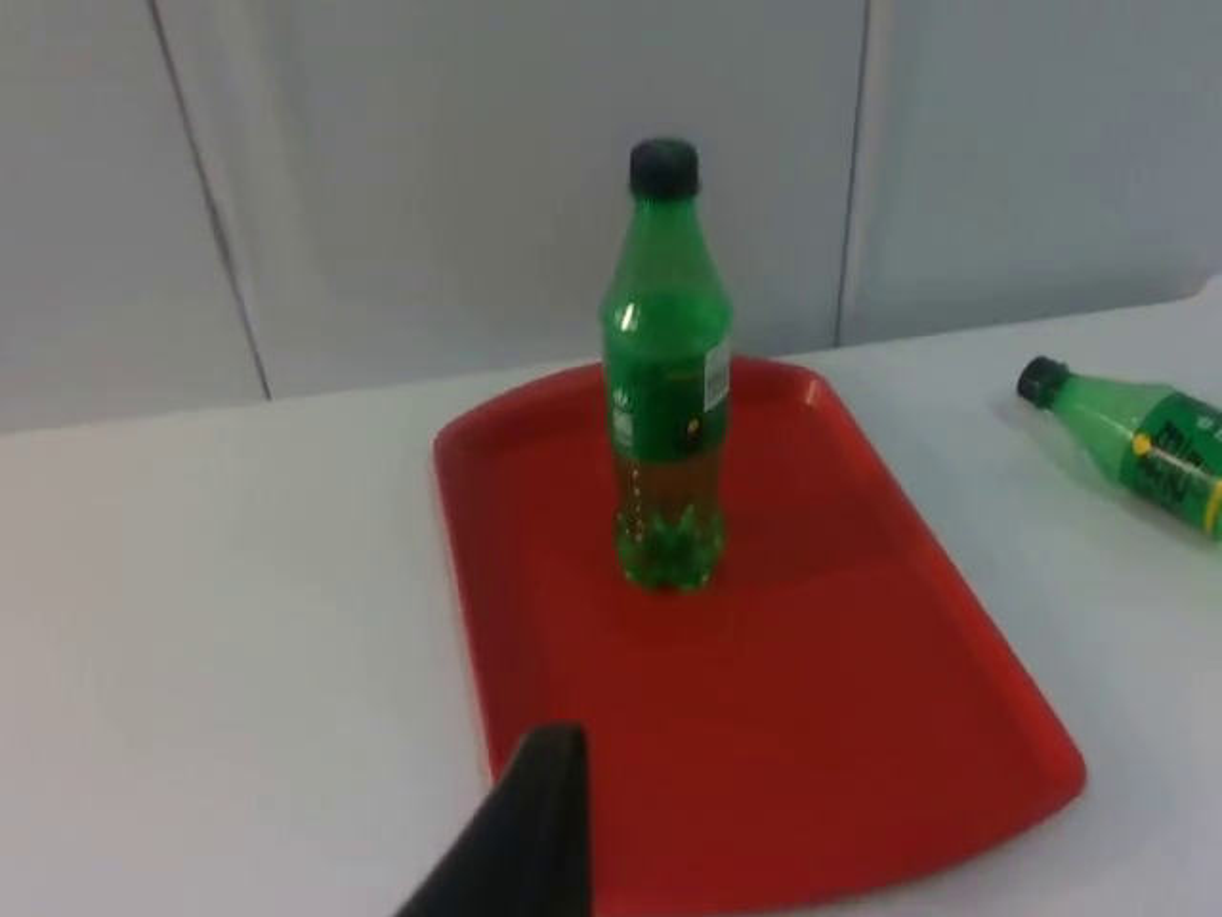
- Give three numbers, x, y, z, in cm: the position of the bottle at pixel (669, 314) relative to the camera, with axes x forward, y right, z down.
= 51.3, 2.2, -7.3
